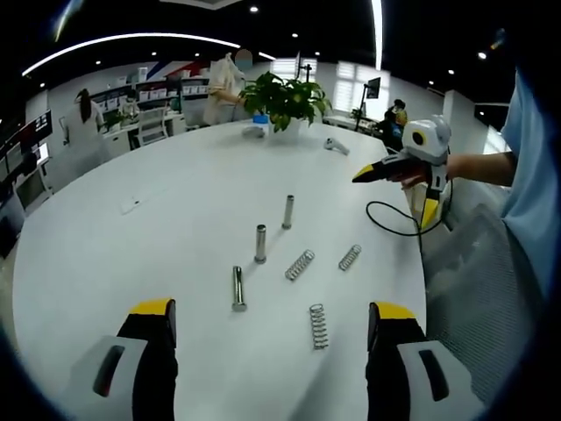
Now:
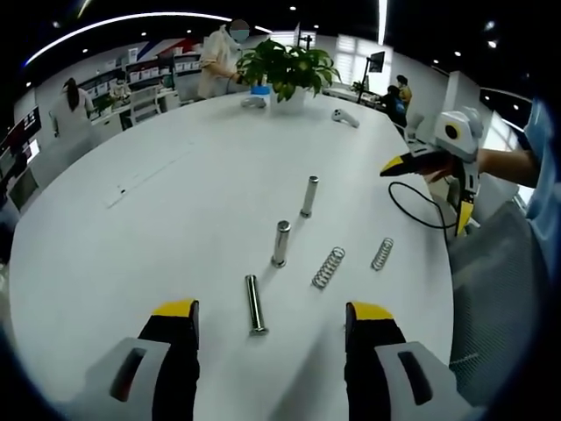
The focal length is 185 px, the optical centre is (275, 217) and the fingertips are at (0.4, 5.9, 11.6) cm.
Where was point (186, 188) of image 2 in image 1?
[190, 204]
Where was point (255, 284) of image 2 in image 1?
[240, 273]
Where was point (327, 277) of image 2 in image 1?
[297, 272]
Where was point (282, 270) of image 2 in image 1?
[262, 266]
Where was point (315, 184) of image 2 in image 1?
[291, 201]
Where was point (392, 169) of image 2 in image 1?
[363, 176]
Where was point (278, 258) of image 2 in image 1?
[259, 256]
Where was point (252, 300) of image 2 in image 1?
[237, 283]
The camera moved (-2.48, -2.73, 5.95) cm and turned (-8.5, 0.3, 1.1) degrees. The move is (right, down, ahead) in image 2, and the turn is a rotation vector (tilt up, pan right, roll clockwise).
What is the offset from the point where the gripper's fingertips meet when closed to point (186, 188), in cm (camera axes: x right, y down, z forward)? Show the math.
In image 1: (190, 204)
Lens distortion: too large to triangulate
Estimated depth ~ 28.0 cm
Right of the camera ~ -14.9 cm
Down from the camera ~ -5.0 cm
Offset = (right, down, depth) - fingertips = (-14.9, -5.0, 28.0) - (0.4, 5.9, 11.6) = (-15.3, -10.9, 16.4) cm
Would closing now pinch that exact spot? no
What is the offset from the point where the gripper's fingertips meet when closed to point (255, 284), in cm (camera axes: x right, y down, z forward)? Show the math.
In image 1: (240, 273)
Lens distortion: small
Corrected for the turn = (240, 273) rotated by (8.5, -0.3, -1.1) degrees = (241, 245)
Disparity in y = 245 - 284 = -39 px
Pixels from centre = 245 - 217 = 28 px
Depth = (focal length * move down - pixels from centre * move ahead) / disparity = (185 * (-2.73) - 28 * 5.95) / (-39) = (-505.05 - 166.6) / (-39) = -671.65 / (-39) = 17.2 cm
Right of the camera ~ -2.0 cm
Down from the camera ~ 6.5 cm
Offset = (right, down, depth) - fingertips = (-2.0, 6.5, 17.2) - (0.4, 5.9, 11.6) = (-2.4, 0.6, 5.6) cm
Would closing now pinch that exact spot? no
